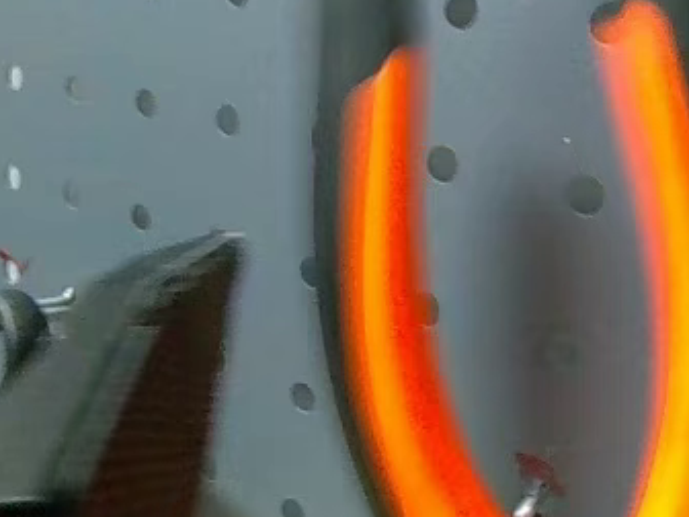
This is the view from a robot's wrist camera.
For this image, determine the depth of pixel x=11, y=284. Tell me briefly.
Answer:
In camera coordinates, pixel x=11, y=284 has a depth of 9.0 in.
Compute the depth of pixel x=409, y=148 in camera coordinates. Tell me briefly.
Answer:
In camera coordinates, pixel x=409, y=148 has a depth of 3.9 in.
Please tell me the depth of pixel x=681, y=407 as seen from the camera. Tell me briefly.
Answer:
The picture puts pixel x=681, y=407 at a depth of 3.7 in.
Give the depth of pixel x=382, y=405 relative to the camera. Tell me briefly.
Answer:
Looking through the camera, pixel x=382, y=405 is about 4.1 in away.
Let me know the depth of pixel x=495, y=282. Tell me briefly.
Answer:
The camera sees pixel x=495, y=282 at a depth of 5.5 in.
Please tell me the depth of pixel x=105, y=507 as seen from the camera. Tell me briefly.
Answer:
The z-distance from the camera to pixel x=105, y=507 is 2.6 in.
